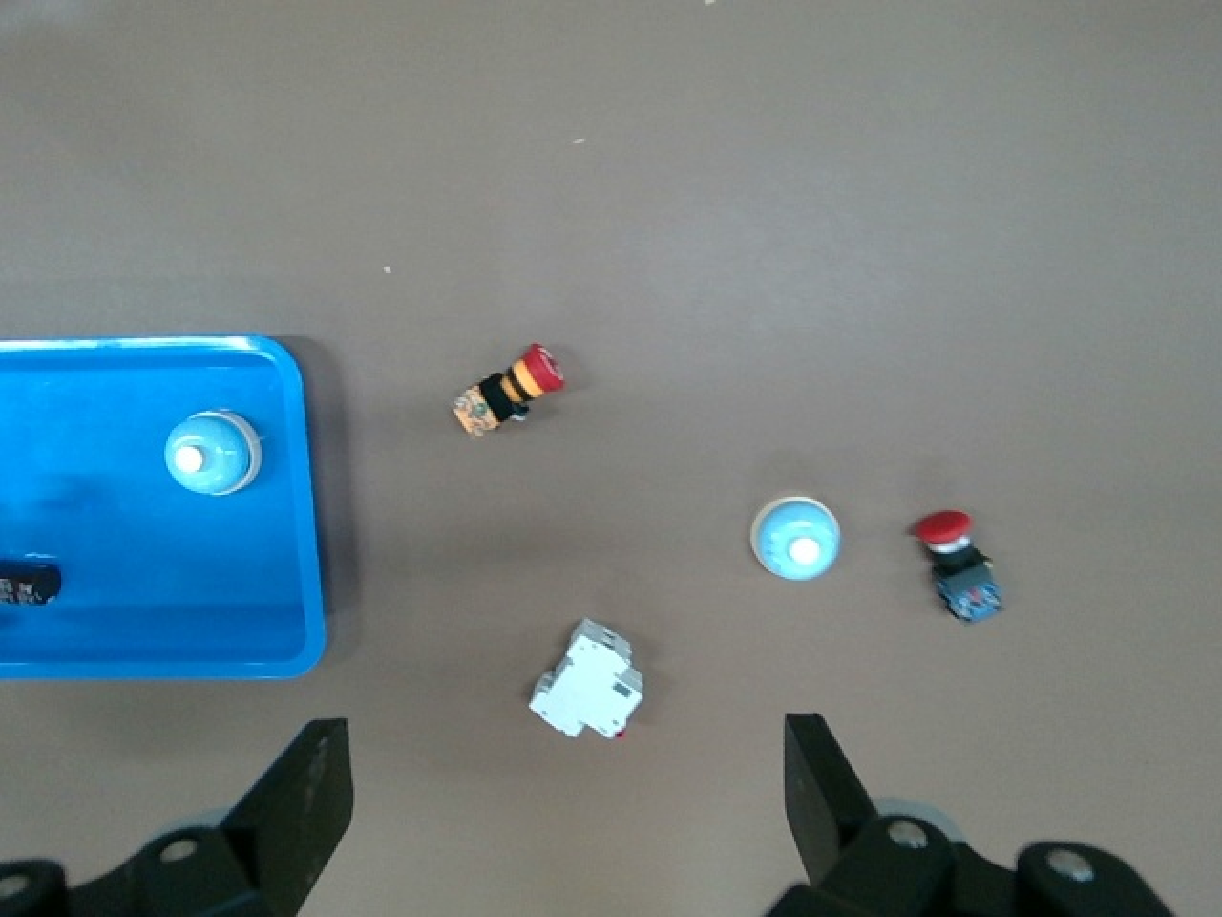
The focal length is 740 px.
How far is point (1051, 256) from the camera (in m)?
0.522
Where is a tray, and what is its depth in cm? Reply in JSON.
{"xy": [188, 583], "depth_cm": 59.0}
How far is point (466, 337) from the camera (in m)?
0.550
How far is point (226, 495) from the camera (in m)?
0.576
